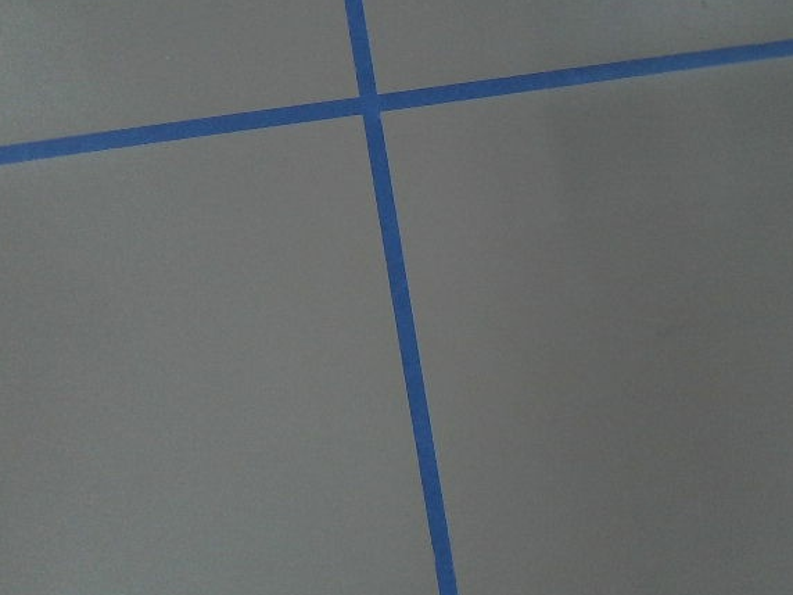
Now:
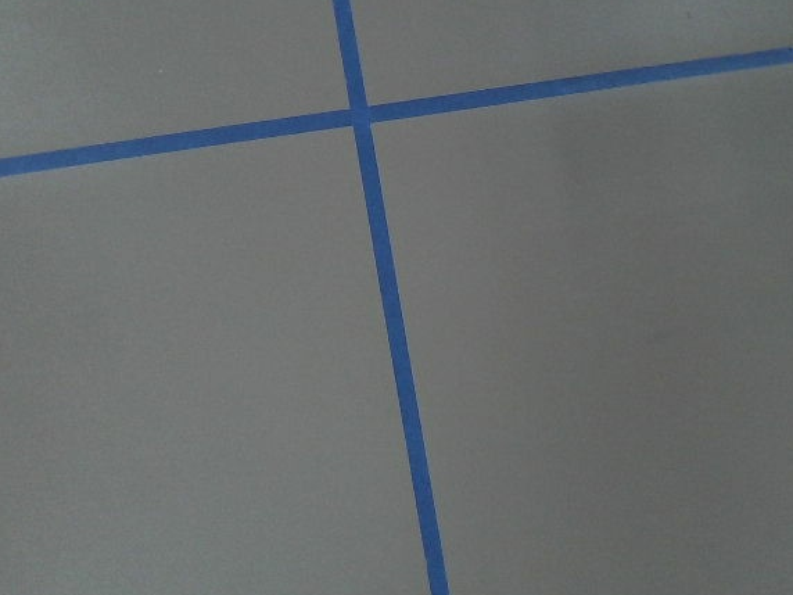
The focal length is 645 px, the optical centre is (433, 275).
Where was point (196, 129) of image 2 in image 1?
[203, 117]
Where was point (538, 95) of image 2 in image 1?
[550, 84]
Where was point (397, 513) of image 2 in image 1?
[404, 508]
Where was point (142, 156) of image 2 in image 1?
[148, 143]
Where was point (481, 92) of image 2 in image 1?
[493, 81]
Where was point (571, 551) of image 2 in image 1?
[581, 547]
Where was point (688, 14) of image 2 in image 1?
[703, 3]
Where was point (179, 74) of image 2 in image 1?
[186, 61]
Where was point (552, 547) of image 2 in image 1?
[561, 543]
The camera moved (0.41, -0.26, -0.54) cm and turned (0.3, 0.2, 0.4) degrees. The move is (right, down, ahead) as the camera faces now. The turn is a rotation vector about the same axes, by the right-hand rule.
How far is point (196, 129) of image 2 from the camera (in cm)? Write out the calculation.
In image 1: (203, 117)
Lens distortion: small
With the camera's turn undone = (203, 117) rotated by (-0.3, -0.2, -0.4) degrees = (200, 122)
Parallax in y = 122 − 129 = -7 px, too small to triangulate
Estimated depth ≈ 36.0 cm
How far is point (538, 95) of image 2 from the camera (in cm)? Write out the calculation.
In image 1: (550, 84)
Lens distortion: small
With the camera's turn undone = (550, 84) rotated by (-0.3, -0.2, -0.4) degrees = (546, 87)
Parallax in x = 546 − 538 = 8 px, too small to triangulate
Estimated depth ≈ 37.8 cm
